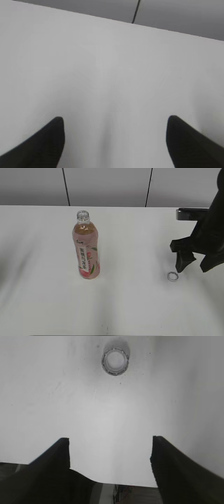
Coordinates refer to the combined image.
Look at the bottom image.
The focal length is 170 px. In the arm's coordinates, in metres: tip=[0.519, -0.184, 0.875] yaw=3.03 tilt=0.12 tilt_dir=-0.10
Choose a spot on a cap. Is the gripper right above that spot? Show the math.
Cap: pixel (115, 361)
Spot straight below the gripper: (119, 400)
Offset right in the picture ≈ -0.006 m
Offset up in the picture ≈ 0.047 m
Picture right, in the arm's axes = (cos(yaw), sin(yaw)) = (cos(3.03), sin(3.03)) = (-0.994, 0.111)
Picture up, in the arm's axes = (-sin(yaw), cos(yaw)) = (-0.111, -0.994)
Move = offset right · picture right + offset up · picture up = -0.006 · (-0.994, 0.111) + 0.047 · (-0.111, -0.994) = (0.001, -0.047) m
Goal = tip + move = (0.519, -0.184) + (0.001, -0.047) = (0.520, -0.231) m
Distance to move = √(0.001² + (-0.047)²) = 0.047 m
Lined up (within 0.02 m)? 0.047 ≥ 0.02, so no
